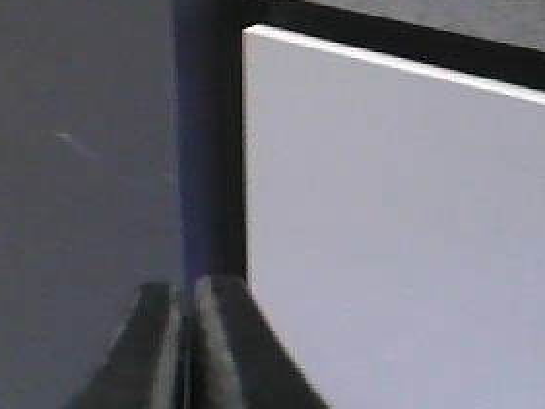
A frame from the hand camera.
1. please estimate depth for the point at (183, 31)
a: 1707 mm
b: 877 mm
b
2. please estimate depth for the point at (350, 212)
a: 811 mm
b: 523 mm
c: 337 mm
a
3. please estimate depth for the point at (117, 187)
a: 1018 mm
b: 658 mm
a
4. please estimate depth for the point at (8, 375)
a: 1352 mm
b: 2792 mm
a
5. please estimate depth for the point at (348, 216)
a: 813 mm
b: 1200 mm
a
